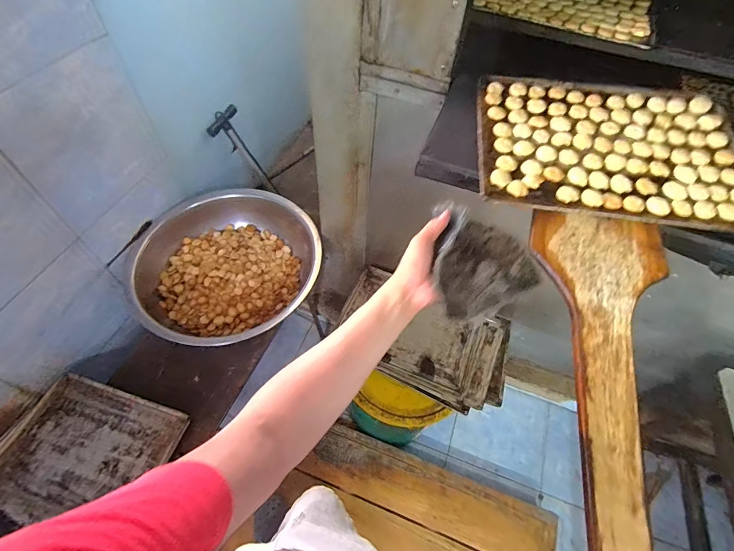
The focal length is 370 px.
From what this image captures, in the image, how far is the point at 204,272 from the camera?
4.485ft

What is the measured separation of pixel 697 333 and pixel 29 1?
6.432ft

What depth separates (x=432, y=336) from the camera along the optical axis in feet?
4.065

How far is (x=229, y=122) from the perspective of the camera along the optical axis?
1594 millimetres

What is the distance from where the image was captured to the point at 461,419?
1.629 metres

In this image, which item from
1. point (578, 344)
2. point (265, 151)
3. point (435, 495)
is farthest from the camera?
point (265, 151)

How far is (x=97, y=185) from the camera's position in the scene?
3.608 ft

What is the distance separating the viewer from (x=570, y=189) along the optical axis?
585mm

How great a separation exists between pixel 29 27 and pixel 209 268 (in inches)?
30.44

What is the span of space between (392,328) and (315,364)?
0.367 ft

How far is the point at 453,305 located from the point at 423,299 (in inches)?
1.81

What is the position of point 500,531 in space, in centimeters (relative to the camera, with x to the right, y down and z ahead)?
(47.4, 91.1, 129.2)

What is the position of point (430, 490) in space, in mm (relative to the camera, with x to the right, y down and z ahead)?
(232, 788, 1339)

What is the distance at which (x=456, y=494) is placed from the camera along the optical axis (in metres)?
1.337

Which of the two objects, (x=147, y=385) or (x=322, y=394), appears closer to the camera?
(x=322, y=394)

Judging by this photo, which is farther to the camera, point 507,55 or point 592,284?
point 507,55

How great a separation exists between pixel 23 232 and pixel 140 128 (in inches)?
17.79

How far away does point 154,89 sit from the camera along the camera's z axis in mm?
1217

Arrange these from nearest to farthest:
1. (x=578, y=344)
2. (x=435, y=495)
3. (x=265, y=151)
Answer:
1. (x=578, y=344)
2. (x=435, y=495)
3. (x=265, y=151)

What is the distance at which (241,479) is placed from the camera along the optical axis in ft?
1.168

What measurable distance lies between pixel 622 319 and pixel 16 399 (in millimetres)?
1492

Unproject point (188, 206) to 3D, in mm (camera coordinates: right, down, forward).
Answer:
(-698, -270, 1457)

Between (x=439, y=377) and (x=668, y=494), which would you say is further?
(x=668, y=494)
